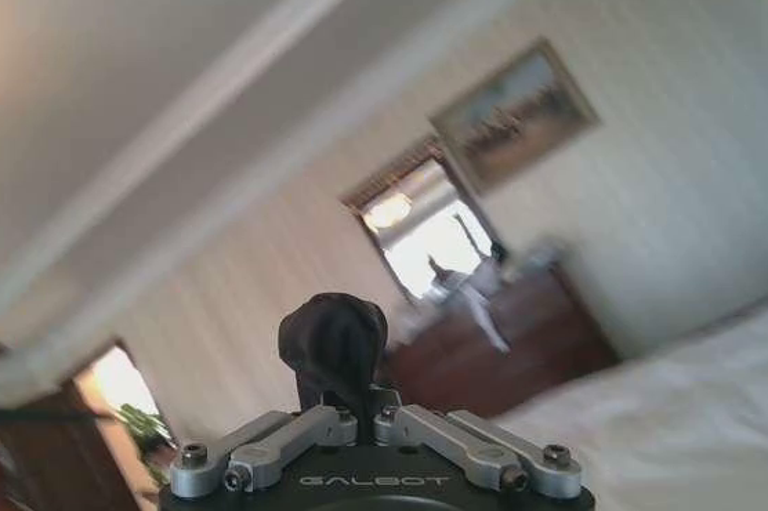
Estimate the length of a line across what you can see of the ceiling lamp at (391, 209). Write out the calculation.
Actual span ≈ 31.7 cm
Edges: (368, 225), (409, 198)
Span in the image = √((409 - 368)² + (225 - 198)²) = 49 px
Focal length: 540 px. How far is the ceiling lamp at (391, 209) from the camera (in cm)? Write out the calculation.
Depth = focal length × actual span / span in the image = 540 × 31.7 / 49 = 349.3 cm
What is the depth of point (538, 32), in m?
3.18
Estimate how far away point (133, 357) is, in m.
4.53
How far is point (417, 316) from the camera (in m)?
3.14
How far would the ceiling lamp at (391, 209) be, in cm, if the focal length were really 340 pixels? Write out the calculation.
Depth = focal length × actual span / span in the image = 340 × 31.7 / 49 = 220.0 cm
